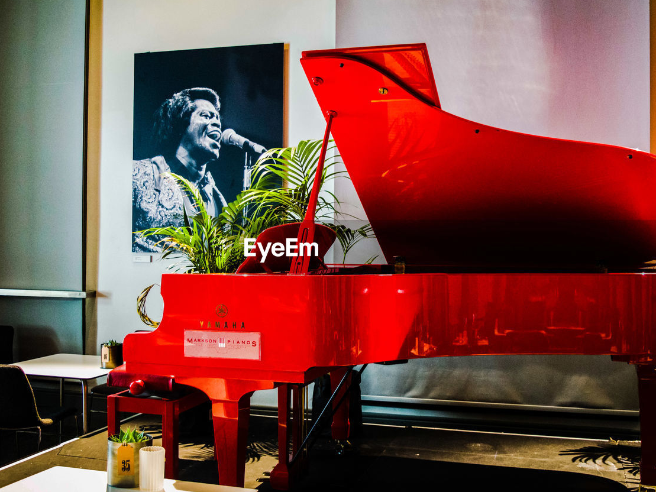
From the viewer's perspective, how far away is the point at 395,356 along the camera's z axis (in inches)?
81.1

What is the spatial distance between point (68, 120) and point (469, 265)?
3524 millimetres

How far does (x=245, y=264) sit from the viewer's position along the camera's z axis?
2.38 m

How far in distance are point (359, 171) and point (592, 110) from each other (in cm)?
218

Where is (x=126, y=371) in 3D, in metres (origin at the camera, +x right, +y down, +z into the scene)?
(-0.74, 0.46, 2.12)

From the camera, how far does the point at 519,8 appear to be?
3896 mm

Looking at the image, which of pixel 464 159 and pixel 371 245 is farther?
pixel 371 245

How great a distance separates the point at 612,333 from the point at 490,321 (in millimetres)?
496

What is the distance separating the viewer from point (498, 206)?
2569 millimetres

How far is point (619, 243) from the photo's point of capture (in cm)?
269

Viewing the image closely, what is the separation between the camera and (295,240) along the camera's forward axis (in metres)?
2.49

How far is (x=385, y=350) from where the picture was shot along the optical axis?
79.2 inches

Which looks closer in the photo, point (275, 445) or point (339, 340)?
point (339, 340)

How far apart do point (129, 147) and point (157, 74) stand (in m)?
0.63

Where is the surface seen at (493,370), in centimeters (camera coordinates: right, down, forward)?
(113, 85, 389)

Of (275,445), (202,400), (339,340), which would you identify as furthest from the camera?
(275,445)

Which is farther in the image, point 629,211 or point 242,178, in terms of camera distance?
point 242,178

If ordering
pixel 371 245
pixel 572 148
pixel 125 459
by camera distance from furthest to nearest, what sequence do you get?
1. pixel 371 245
2. pixel 572 148
3. pixel 125 459

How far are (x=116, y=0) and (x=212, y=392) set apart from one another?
3985 millimetres

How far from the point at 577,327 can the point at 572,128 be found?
204 centimetres

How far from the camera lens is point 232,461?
78.6 inches

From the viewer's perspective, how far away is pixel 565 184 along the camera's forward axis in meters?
2.40

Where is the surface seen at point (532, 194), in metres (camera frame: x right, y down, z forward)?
(0.89, -0.22, 2.48)
